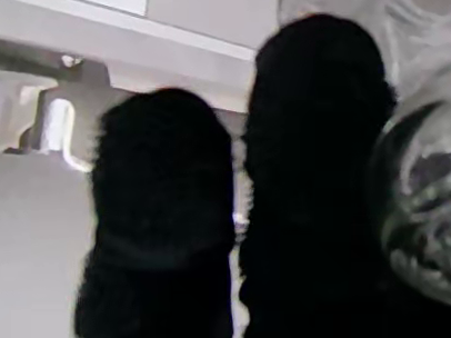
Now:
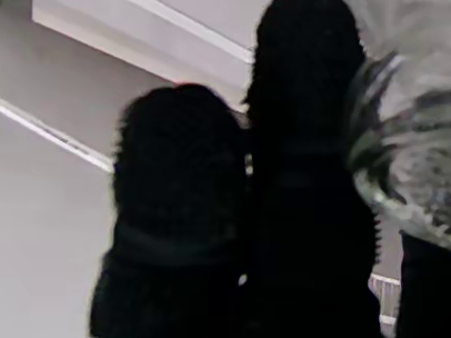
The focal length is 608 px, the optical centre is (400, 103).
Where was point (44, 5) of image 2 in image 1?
[118, 69]
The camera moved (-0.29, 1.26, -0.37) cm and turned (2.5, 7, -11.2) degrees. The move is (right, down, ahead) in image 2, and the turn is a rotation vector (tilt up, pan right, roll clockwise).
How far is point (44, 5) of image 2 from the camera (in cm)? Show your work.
Same point in image 1: (118, 69)
Lens distortion: small
Corrected for the turn = (118, 69) rotated by (-2.5, -7, 11.2) degrees = (34, 29)
Parallax in y = 29 − 5 = 24 px
Pixels from centre = 29 − 103 = -74 px
Depth = (focal length × move down − pixels from centre × move ahead) ÷ parallax = (608 × 1.26 − (-74) × (-0.37)) ÷ 24 = (766.08 − 27.38) ÷ 24 = 738.7 ÷ 24 = 30.8 cm
